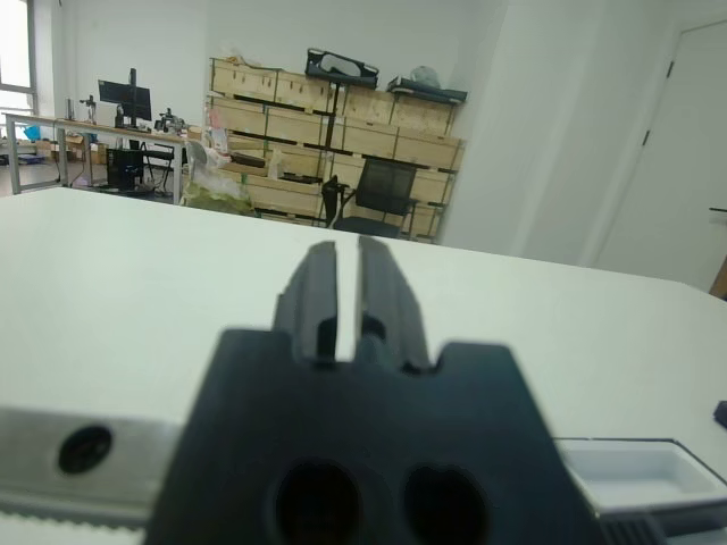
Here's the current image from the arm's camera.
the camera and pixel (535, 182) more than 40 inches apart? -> yes
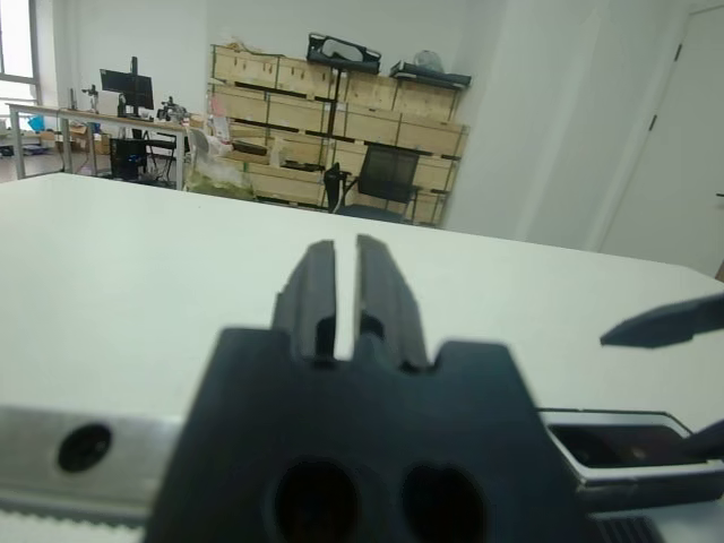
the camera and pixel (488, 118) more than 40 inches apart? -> yes
